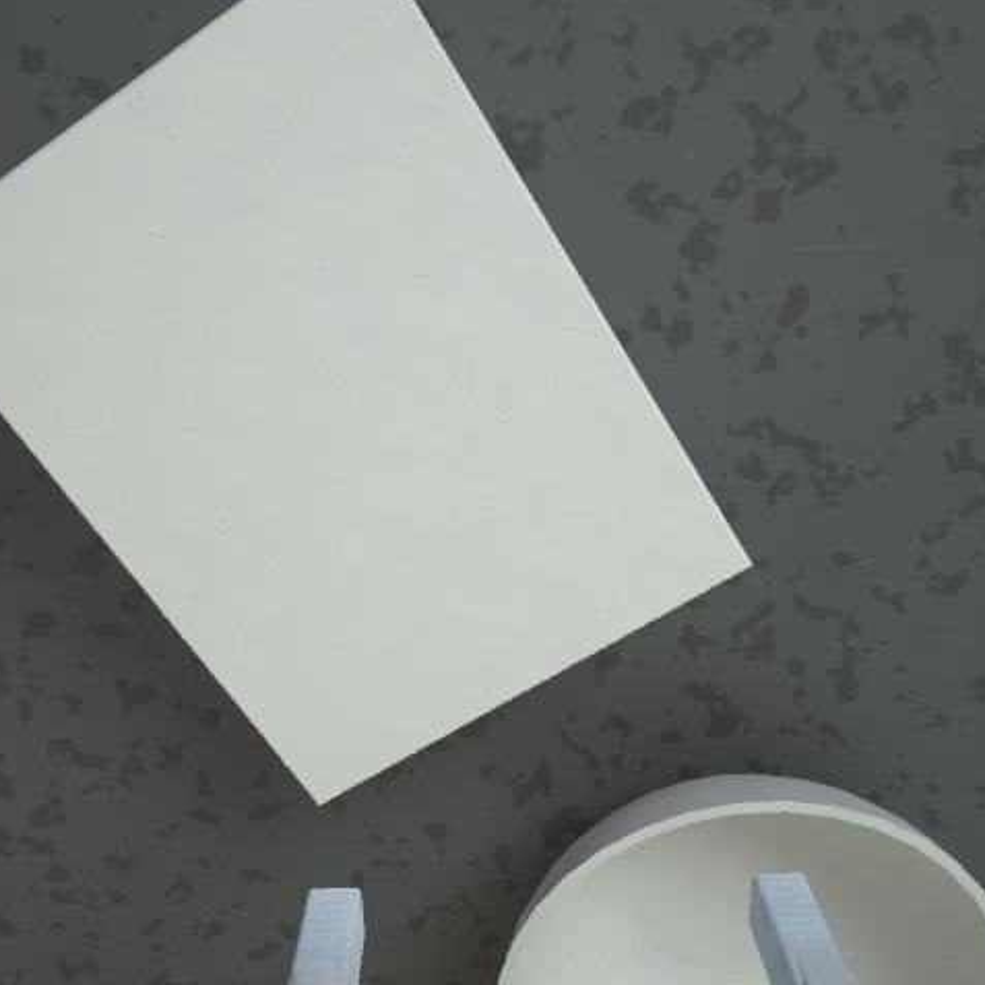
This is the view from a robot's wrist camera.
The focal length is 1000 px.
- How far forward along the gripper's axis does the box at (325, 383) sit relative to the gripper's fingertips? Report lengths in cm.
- 5.4 cm more.
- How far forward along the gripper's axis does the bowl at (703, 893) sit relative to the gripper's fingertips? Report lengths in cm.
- 11.1 cm more.
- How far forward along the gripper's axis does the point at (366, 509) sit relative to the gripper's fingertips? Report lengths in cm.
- 5.3 cm more.
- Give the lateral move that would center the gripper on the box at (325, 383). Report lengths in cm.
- That's 4.0 cm to the left.
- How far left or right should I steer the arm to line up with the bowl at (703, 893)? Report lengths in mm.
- Approximately 54 mm to the right.
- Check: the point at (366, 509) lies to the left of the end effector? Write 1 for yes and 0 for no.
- 1
